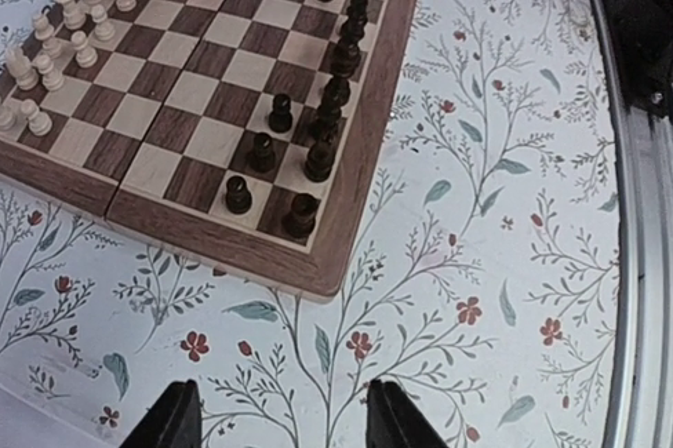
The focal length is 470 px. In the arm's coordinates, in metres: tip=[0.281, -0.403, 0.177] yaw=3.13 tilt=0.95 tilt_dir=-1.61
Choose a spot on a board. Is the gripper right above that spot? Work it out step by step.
Board: at (226, 29)
Going straight down, the gripper lands at: (274, 401)
Gap right in the picture ≈ -0.038 m
Gap up in the picture ≈ 0.249 m
Picture right, in the arm's axes = (cos(yaw), sin(yaw)) = (cos(3.13), sin(3.13)) = (-1.000, 0.012)
Picture up, in the arm's axes = (-sin(yaw), cos(yaw)) = (-0.012, -1.000)
Move = gap right × picture right + gap up × picture up = -0.038 × (-1.000, 0.012) + 0.249 × (-0.012, -1.000) = (0.035, -0.249) m
Goal = tip + move = (0.281, -0.403) + (0.035, -0.249) = (0.316, -0.652) m
Length of the move = √(0.035² + (-0.249)²) = 0.251 m
Lined up (within 0.02 m)? 0.251 ≥ 0.02, so no
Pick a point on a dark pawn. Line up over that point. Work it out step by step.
Dark pawn: at (239, 199)
Going straight down, the gripper lands at: (274, 401)
Gap right in the picture ≈ -0.021 m
Gap up in the picture ≈ 0.108 m
Picture right, in the arm's axes = (cos(yaw), sin(yaw)) = (cos(3.13), sin(3.13)) = (-1.000, 0.012)
Picture up, in the arm's axes = (-sin(yaw), cos(yaw)) = (-0.012, -1.000)
Move = gap right × picture right + gap up × picture up = -0.021 × (-1.000, 0.012) + 0.108 × (-0.012, -1.000) = (0.020, -0.108) m
Goal = tip + move = (0.281, -0.403) + (0.020, -0.108) = (0.301, -0.511) m
Length of the move = √(0.020² + (-0.108)²) = 0.110 m
Lined up already (within 0.02 m)? 0.110 ≥ 0.02, so no
